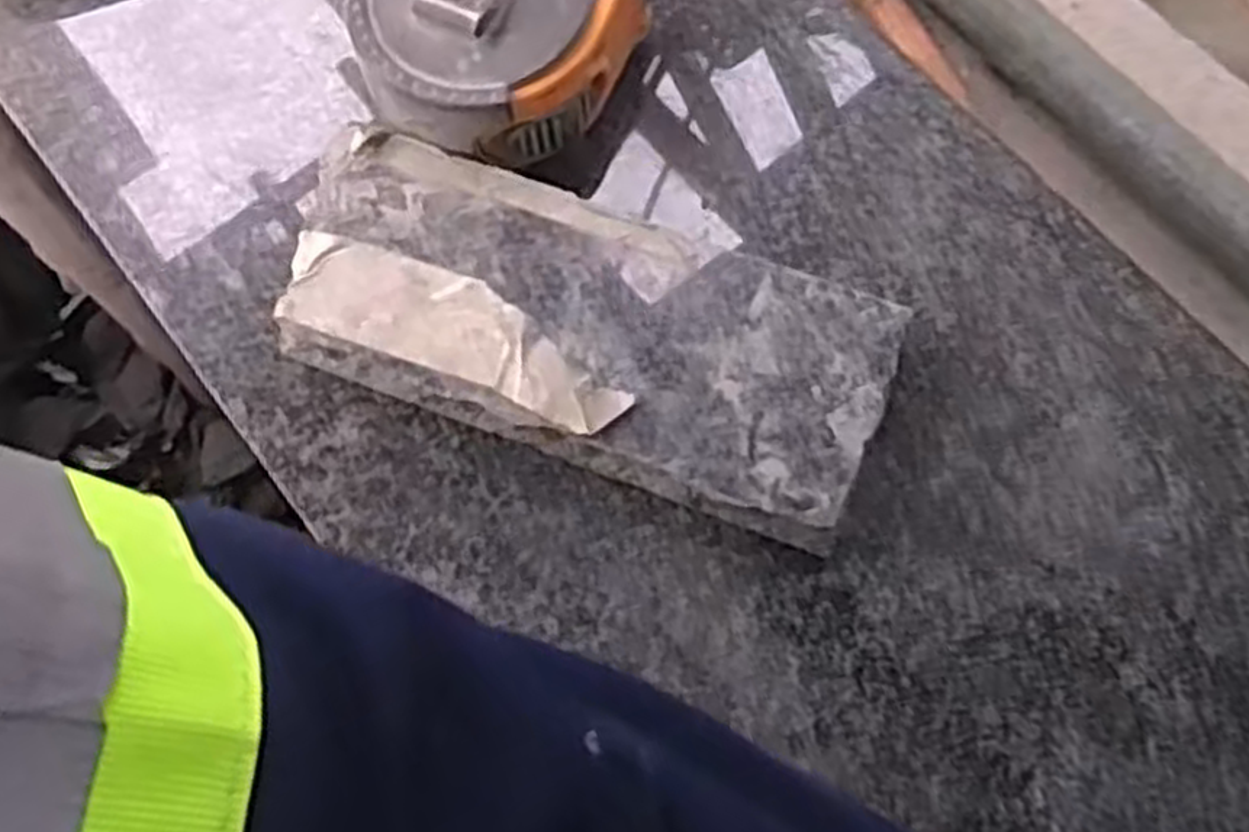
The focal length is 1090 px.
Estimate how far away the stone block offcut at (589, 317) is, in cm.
26.5
